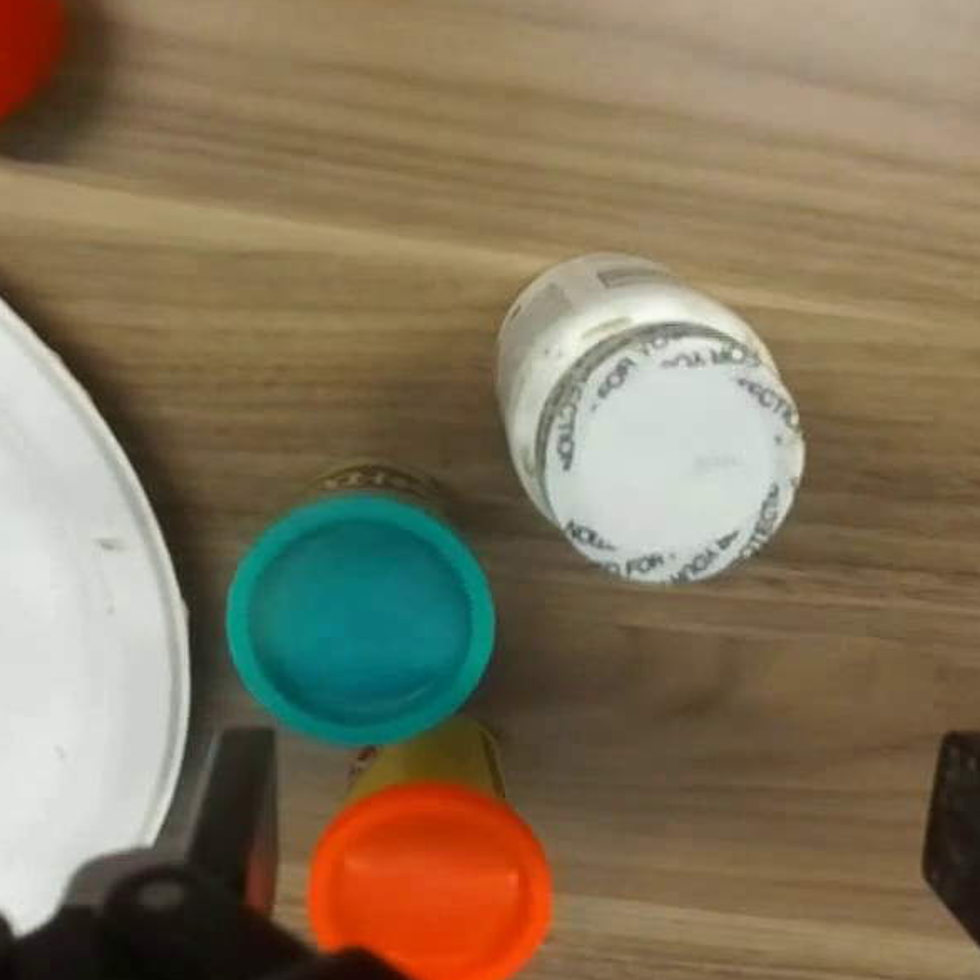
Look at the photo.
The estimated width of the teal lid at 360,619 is 5.0 centimetres.
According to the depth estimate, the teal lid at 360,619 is 23.3 centimetres from the camera.
